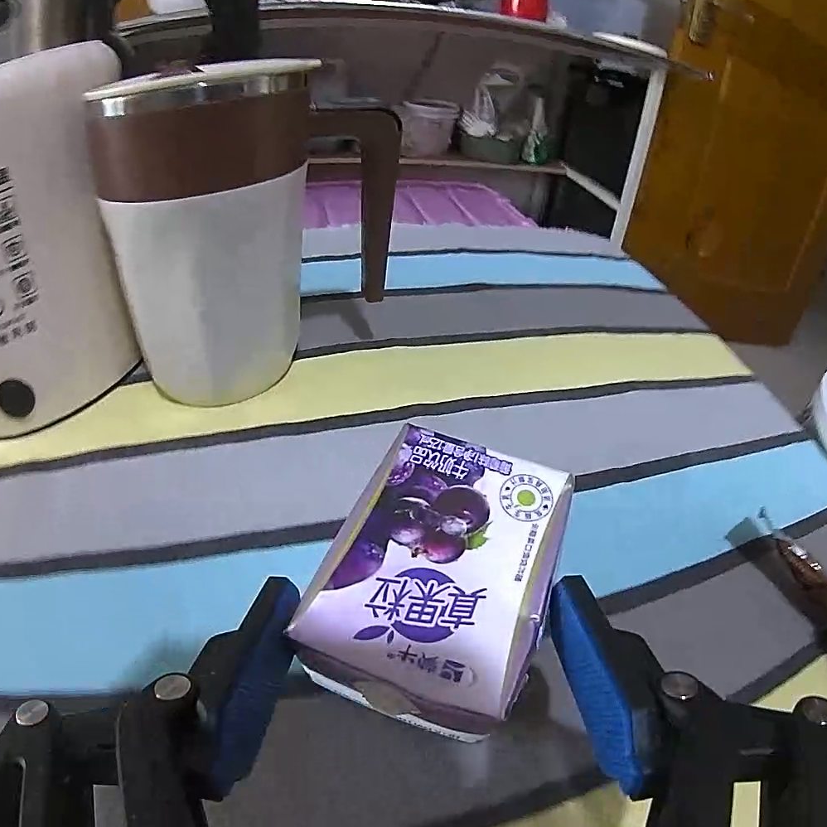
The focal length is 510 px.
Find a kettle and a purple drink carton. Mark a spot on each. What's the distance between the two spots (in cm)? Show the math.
Kettle: pixel (40, 259), depth ≈ 14.6 cm
Purple drink carton: pixel (422, 615), depth ≈ 10.9 cm
Gap across the image ≈ 18.8 cm
Depth gap = 14.6 - 10.9 = 3.7 cm
Straight-line distance = sqrt(gap across the image^2 + depth gap^2) = sqrt(18.8^2 + 3.7^2) = 19.2 cm
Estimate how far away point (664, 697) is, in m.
0.072
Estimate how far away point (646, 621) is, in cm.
15.6
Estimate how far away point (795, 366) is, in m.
1.376
